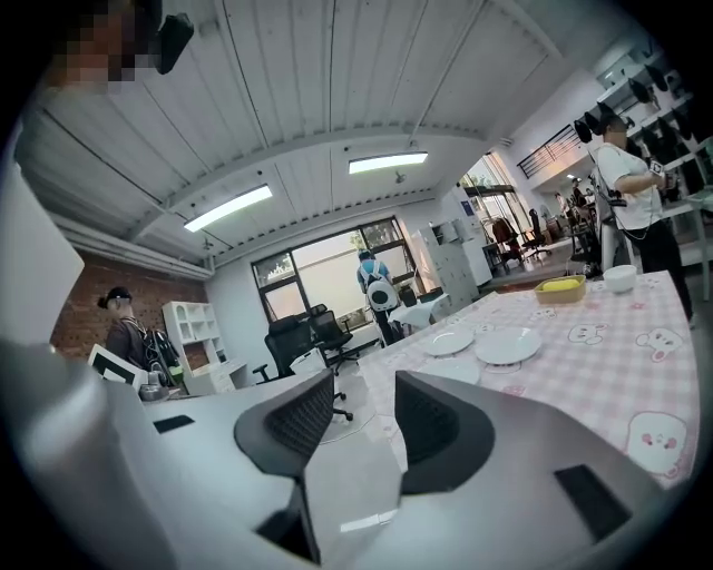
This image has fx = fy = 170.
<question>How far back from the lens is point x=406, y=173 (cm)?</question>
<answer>281cm</answer>
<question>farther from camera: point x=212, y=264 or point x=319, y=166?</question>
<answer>Point x=212, y=264</answer>
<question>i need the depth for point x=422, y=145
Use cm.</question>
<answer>210cm</answer>
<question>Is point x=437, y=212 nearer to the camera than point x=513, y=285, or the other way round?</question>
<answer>Point x=513, y=285</answer>
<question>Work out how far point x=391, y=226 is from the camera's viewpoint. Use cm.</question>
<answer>388cm</answer>
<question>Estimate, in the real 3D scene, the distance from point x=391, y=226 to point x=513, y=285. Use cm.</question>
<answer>291cm</answer>
